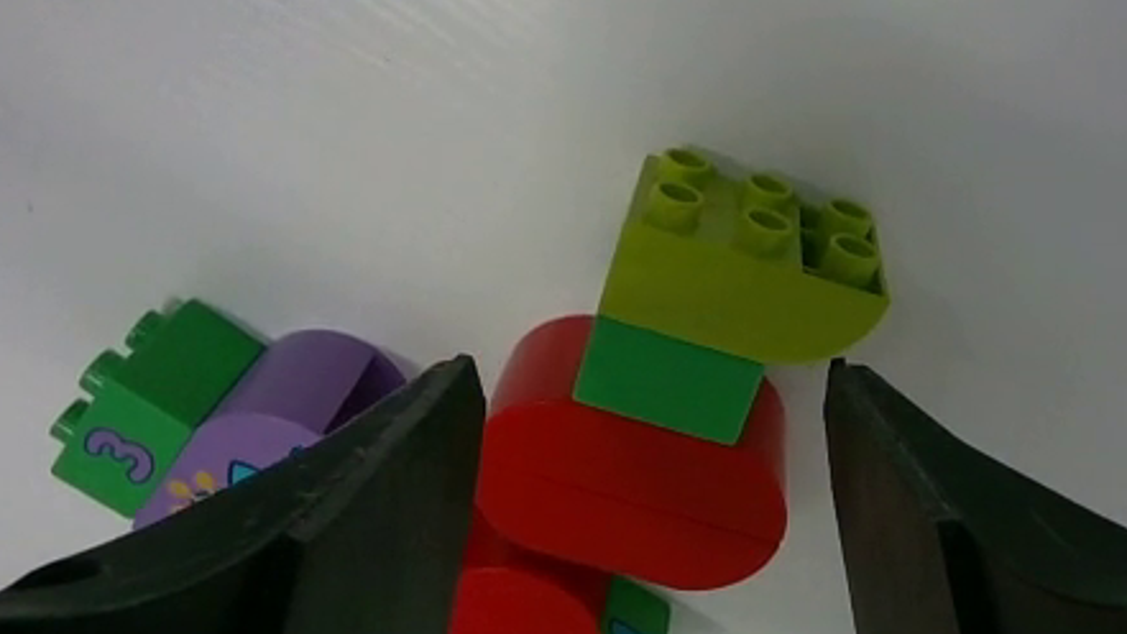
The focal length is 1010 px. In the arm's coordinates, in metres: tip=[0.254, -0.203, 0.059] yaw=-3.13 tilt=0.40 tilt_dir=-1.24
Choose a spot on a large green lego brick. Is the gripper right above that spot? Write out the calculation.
Large green lego brick: at (121, 435)
Where the gripper would land: (676, 299)
Offset right in the picture ≈ -0.110 m
Offset up in the picture ≈ -0.035 m
Picture right, in the arm's axes = (cos(yaw), sin(yaw)) = (cos(-3.13), sin(-3.13)) = (-1.000, -0.012)
Picture up, in the arm's axes = (-sin(yaw), cos(yaw)) = (0.012, -1.000)
Move = offset right × picture right + offset up × picture up = -0.110 × (-1.000, -0.012) + (-0.035) × (0.012, -1.000) = (0.110, 0.036) m
New position = tip + move = (0.254, -0.203) + (0.110, 0.036) = (0.364, -0.167) m
Distance to move = √(0.110² + 0.036²) = 0.116 m
Lined up (within 0.02 m)? 0.116 ≥ 0.02, so no
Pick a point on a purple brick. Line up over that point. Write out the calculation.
Purple brick: at (315, 379)
Where the gripper would land: (676, 299)
Offset right in the picture ≈ -0.077 m
Offset up in the picture ≈ -0.030 m
Picture right, in the arm's axes = (cos(yaw), sin(yaw)) = (cos(-3.13), sin(-3.13)) = (-1.000, -0.012)
Picture up, in the arm's axes = (-sin(yaw), cos(yaw)) = (0.012, -1.000)
Move = offset right × picture right + offset up × picture up = -0.077 × (-1.000, -0.012) + (-0.030) × (0.012, -1.000) = (0.077, 0.031) m
New position = tip + move = (0.254, -0.203) + (0.077, 0.031) = (0.331, -0.172) m
Distance to move = √(0.077² + 0.031²) = 0.083 m
Lined up before moving (within 0.02 m)? 0.083 ≥ 0.02, so no
